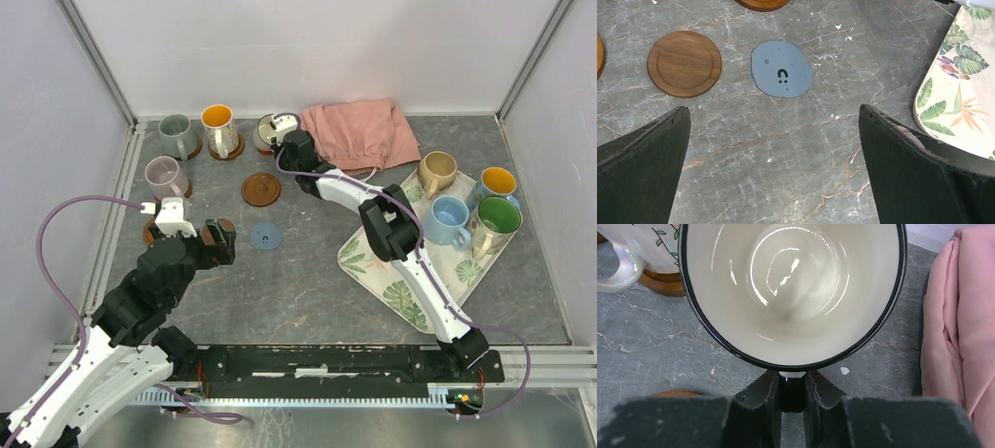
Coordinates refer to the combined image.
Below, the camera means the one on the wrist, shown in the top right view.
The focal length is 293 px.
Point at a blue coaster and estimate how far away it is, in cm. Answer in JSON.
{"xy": [781, 68], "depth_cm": 40.1}
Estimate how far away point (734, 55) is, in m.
0.392
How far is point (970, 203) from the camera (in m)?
0.063
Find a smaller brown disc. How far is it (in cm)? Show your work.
Location: (684, 63)
Edges: (647, 64), (721, 64)
Size in pixels = 721 - 647 = 74 px
Physical size: about 8.9 cm
Distance from the camera = focal length * physical size / size in pixels = 293 * 8.9 / 74 = 35.2 cm
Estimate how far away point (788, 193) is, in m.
0.349
